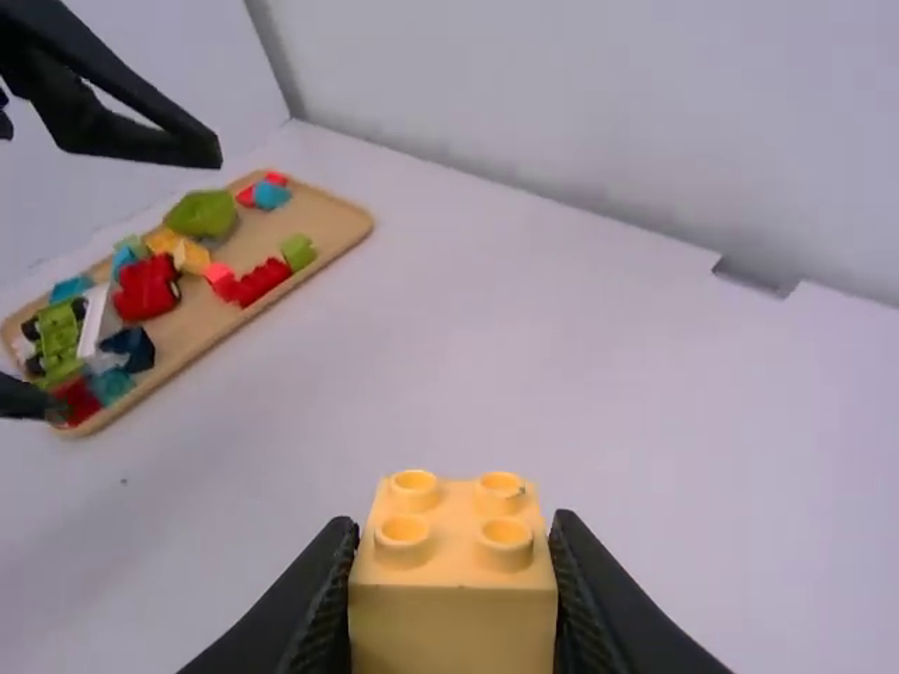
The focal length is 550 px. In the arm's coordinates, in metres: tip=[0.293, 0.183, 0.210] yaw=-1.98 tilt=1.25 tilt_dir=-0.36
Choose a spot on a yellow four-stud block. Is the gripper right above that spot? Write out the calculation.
Yellow four-stud block: at (453, 624)
Going straight down, the gripper lands at: (455, 545)
Offset right in the image ≈ 0.000 m
Offset up in the image ≈ -0.014 m
Image right, in the arm's axes = (cos(yaw), sin(yaw)) = (cos(-1.98), sin(-1.98)) = (-0.398, -0.917)
Image up, in the arm's axes = (-sin(yaw), cos(yaw)) = (0.917, -0.398)
Move = offset right × image right + offset up × image up = 0.000 × (-0.398, -0.917) + (-0.014) × (0.917, -0.398) = (-0.013, 0.006) m
New position = tip + move = (0.293, 0.183) + (-0.013, 0.006) = (0.280, 0.189) m
Distance to move = √((-0.013)² + 0.006²) = 0.014 m
Lined up (within 0.02 m)? 0.014 < 0.02, so yes
